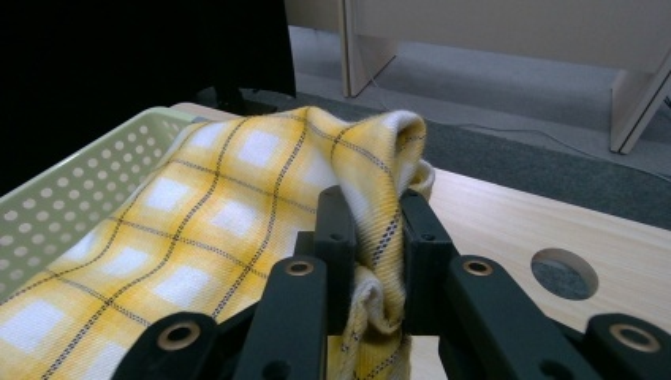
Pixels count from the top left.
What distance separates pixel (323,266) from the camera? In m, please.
0.070

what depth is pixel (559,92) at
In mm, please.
1720

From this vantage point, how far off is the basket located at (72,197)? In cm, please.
32.3

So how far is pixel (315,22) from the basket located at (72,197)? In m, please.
1.560

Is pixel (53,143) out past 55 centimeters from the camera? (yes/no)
yes

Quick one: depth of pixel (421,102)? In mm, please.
1739

